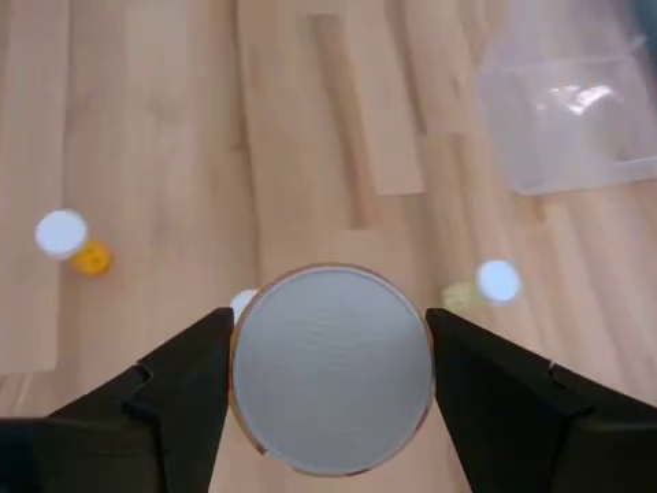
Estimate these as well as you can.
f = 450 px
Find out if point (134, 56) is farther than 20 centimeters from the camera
Yes.
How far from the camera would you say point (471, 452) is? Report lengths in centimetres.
About 8.7 centimeters from the camera.
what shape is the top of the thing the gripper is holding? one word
Round
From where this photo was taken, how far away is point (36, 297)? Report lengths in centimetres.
Estimated at 28.3 centimeters.
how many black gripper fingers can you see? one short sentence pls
There are two black gripper fingers.
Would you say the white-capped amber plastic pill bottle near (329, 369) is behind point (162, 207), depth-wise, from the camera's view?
No.
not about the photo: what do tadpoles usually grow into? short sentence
Tadpoles grow into frogs or toads.
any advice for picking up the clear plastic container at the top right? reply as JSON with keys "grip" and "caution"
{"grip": "pinch one side wall gently", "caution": "thin plastic may flex, so avoid squeezing hard"}
